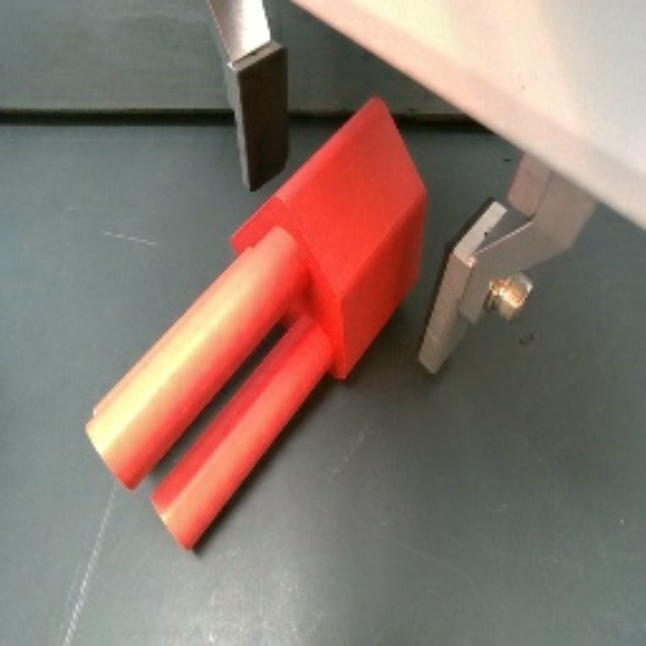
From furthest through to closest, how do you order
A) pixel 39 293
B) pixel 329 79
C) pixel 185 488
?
pixel 329 79 → pixel 39 293 → pixel 185 488

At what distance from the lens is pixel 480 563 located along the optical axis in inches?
4.24

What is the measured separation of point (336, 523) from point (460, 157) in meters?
0.146

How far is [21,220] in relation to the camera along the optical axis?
18.9 cm

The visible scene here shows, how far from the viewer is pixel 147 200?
0.625ft

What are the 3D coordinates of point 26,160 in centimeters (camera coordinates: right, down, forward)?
(-15.7, -6.7, 21.3)

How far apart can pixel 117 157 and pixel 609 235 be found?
0.773 feet

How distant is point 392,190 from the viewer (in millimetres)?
114

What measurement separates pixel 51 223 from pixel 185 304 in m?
0.085

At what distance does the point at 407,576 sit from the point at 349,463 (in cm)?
2.9

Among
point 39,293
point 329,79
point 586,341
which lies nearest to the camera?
point 586,341

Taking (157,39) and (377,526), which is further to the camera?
(157,39)

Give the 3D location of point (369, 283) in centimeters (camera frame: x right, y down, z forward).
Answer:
(1.6, -0.9, 11.5)

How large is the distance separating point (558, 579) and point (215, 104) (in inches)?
8.31

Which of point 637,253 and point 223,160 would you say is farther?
point 223,160

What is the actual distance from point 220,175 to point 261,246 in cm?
10.3

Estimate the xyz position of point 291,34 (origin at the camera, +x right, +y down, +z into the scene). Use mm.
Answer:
(-12, -111, 199)

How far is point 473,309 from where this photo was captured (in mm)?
110

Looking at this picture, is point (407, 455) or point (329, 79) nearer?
point (407, 455)

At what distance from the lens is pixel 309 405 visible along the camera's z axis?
0.134m

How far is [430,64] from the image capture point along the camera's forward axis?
7.0 centimetres

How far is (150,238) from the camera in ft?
0.583

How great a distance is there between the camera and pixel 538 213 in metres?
0.089
